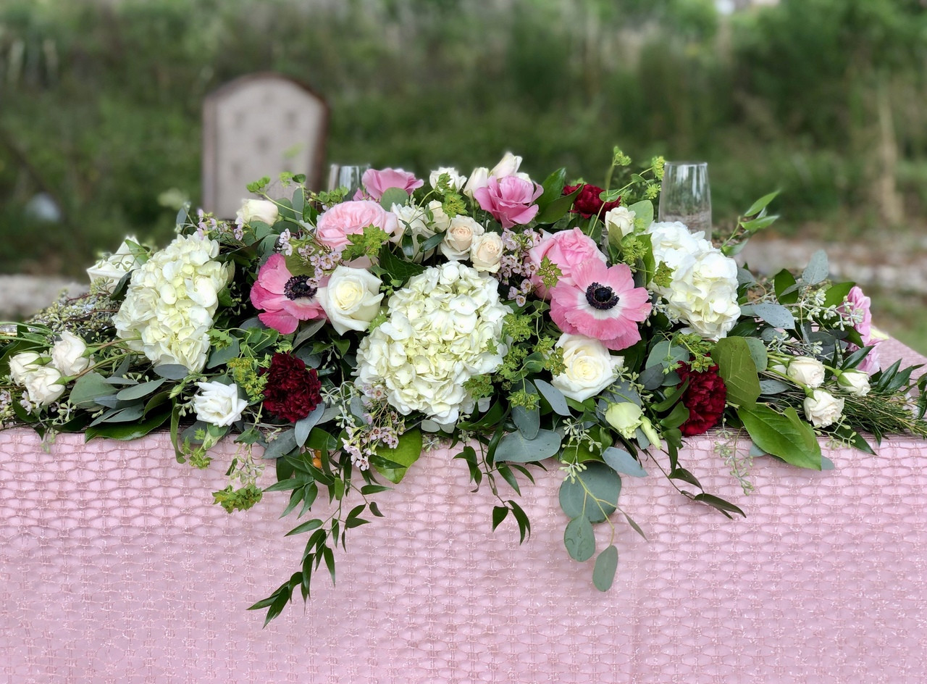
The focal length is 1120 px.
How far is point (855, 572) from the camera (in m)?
1.10
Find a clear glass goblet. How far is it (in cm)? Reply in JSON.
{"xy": [686, 195], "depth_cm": 131.1}
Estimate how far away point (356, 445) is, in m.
1.05
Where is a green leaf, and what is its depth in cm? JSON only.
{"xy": [782, 435], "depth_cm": 107.6}
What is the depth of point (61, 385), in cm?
111.5
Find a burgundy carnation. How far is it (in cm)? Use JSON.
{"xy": [702, 398], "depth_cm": 106.3}
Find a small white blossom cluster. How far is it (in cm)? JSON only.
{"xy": [434, 343], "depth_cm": 103.7}
